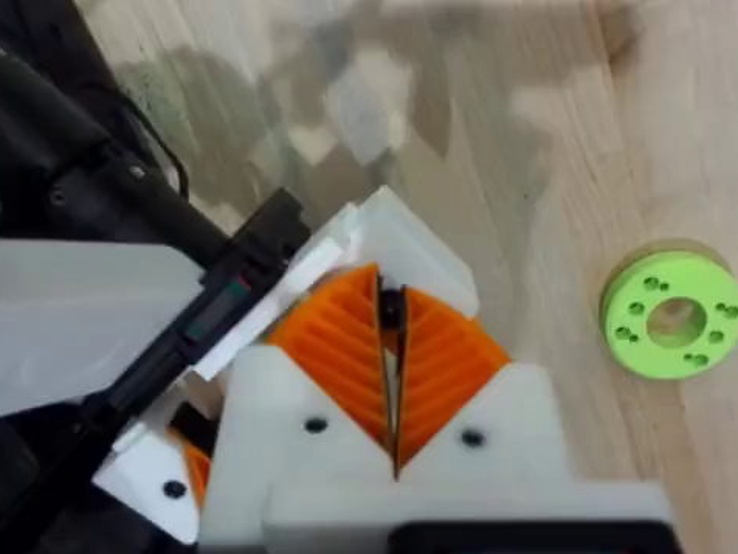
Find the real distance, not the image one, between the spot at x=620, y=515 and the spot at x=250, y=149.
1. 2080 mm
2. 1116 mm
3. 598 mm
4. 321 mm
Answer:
4
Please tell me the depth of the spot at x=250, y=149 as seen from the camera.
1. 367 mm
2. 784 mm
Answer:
1
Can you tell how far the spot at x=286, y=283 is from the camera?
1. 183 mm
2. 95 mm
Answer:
1
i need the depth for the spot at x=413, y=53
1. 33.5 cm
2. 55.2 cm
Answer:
1
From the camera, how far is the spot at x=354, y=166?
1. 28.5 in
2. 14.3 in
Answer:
2
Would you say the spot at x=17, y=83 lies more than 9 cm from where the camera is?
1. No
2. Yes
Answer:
2
